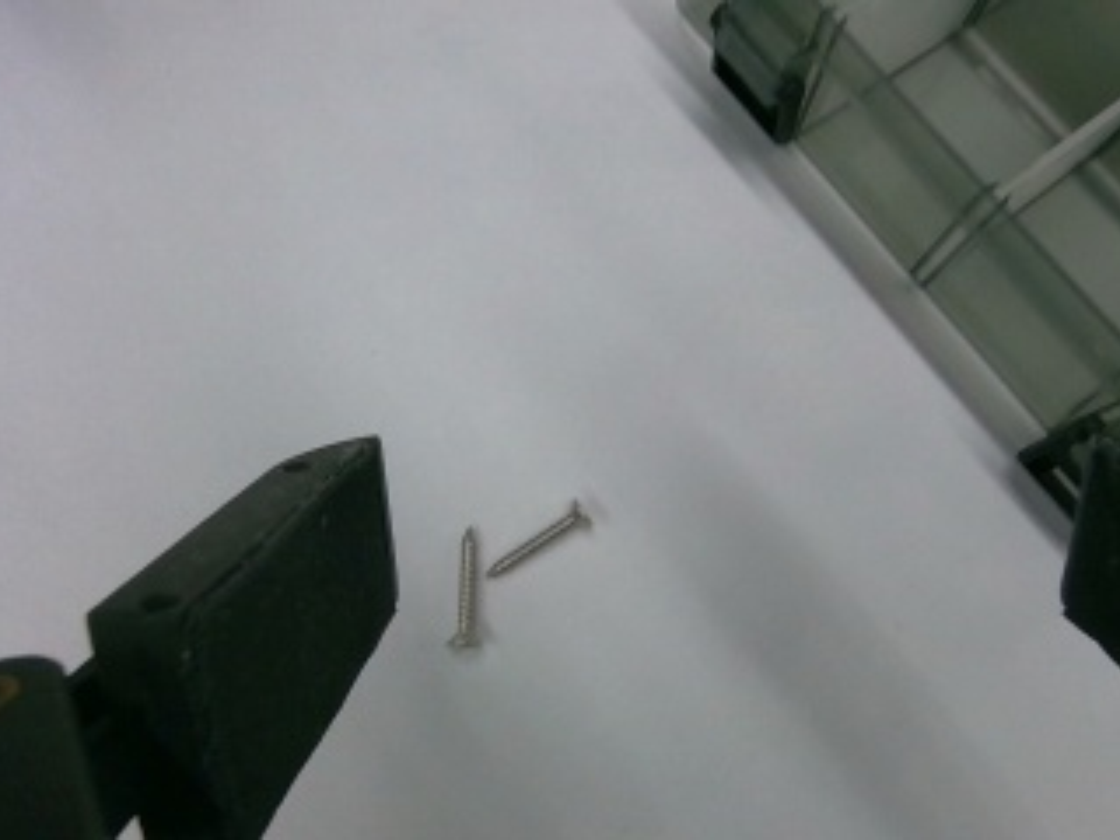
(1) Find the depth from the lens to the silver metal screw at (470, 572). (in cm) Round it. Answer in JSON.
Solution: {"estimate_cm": 16}
